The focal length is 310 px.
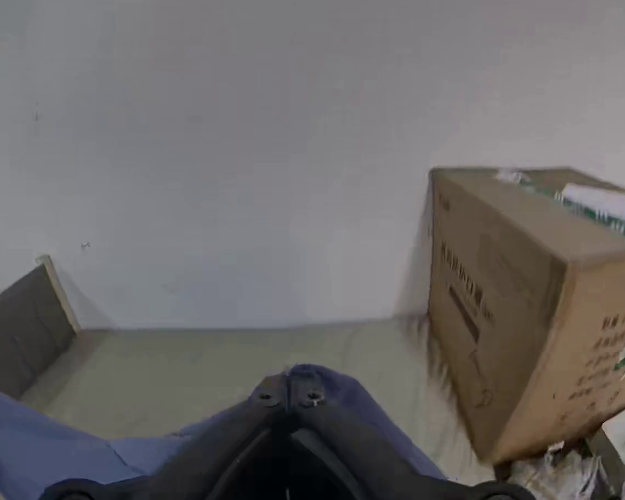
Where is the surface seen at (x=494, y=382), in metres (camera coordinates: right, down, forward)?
(0.372, 0.268, 0.529)

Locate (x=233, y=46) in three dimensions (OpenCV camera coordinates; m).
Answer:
(-0.213, -0.575, 0.738)

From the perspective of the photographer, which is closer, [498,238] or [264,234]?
[498,238]

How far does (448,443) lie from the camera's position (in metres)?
0.587

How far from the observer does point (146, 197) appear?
929 millimetres

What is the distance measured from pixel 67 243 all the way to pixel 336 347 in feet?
3.732

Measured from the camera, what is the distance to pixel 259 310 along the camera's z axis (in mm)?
1083

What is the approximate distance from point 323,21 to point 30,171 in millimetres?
1241

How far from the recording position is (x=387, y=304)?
1055 millimetres

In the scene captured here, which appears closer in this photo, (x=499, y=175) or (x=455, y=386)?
(x=455, y=386)

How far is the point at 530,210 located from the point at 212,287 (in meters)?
0.970

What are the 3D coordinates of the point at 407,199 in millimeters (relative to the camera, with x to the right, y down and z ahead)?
(288, -150, 905)

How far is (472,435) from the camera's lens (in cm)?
59.0

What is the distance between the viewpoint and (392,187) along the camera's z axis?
0.891m

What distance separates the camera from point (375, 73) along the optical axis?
2.494ft

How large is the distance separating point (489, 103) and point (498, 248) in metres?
0.522

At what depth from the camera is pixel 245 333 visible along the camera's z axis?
1.079m

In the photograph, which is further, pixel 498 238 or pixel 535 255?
pixel 498 238

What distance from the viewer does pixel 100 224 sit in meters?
0.975

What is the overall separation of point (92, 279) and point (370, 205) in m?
1.127

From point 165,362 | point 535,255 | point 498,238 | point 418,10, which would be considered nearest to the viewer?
point 535,255

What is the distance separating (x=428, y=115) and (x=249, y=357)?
91.8 cm

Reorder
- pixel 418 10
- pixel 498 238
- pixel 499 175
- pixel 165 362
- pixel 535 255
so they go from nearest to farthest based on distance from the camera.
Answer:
pixel 535 255 < pixel 498 238 < pixel 418 10 < pixel 499 175 < pixel 165 362
